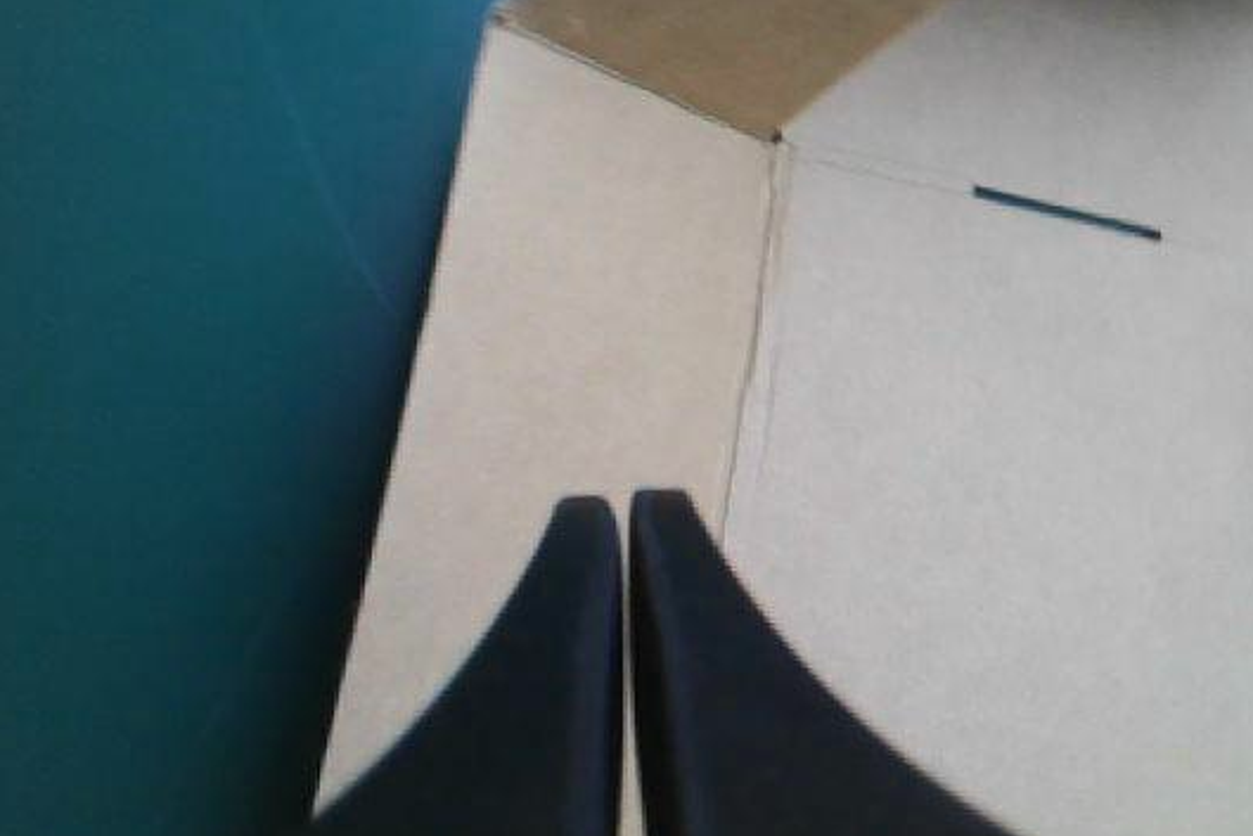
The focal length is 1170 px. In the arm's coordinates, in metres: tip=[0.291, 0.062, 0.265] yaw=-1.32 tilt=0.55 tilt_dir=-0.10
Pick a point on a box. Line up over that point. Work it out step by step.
Box: pixel (1003, 472)
Going straight down, the gripper lands at: (481, 513)
Gap right in the picture ≈ 0.147 m
Gap up in the picture ≈ 0.006 m
Picture right, in the arm's axes = (cos(yaw), sin(yaw)) = (cos(-1.32), sin(-1.32)) = (0.248, -0.969)
Picture up, in the arm's axes = (-sin(yaw), cos(yaw)) = (0.969, 0.248)
Move = gap right × picture right + gap up × picture up = 0.147 × (0.248, -0.969) + 0.006 × (0.969, 0.248) = (0.042, -0.141) m
Target = tip + move = (0.291, 0.062) + (0.042, -0.141) = (0.333, -0.079) m
Distance to move = √(0.042² + (-0.141)²) = 0.147 m
Lined up before moving (within 0.02 m)? 0.147 ≥ 0.02, so no
